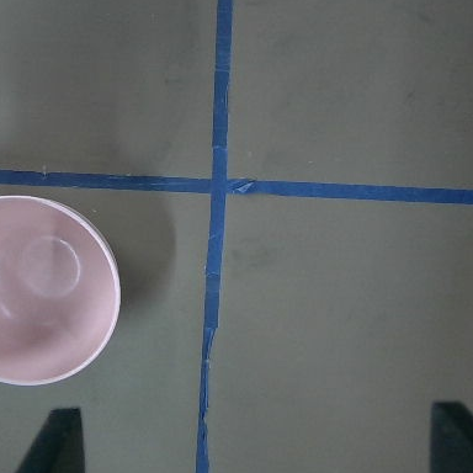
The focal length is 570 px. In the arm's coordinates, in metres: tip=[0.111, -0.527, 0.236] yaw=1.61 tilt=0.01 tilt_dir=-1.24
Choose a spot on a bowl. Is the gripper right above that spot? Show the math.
Bowl: pixel (26, 314)
Going straight down, the gripper lands at: (235, 259)
Gap right in the image ≈ -0.149 m
Gap up in the image ≈ -0.037 m
Image right, in the arm's axes = (cos(yaw), sin(yaw)) = (cos(1.61), sin(1.61)) = (-0.039, 0.999)
Image up, in the arm's axes = (-sin(yaw), cos(yaw)) = (-0.999, -0.039)
Move = gap right × image right + gap up × image up = -0.149 × (-0.039, 0.999) + (-0.037) × (-0.999, -0.039) = (0.043, -0.147) m
Target = tip + move = (0.111, -0.527) + (0.043, -0.147) = (0.154, -0.674) m
Distance to move = √(0.043² + (-0.147)²) = 0.153 m
Lined up (within 0.02 m)? 0.153 ≥ 0.02, so no
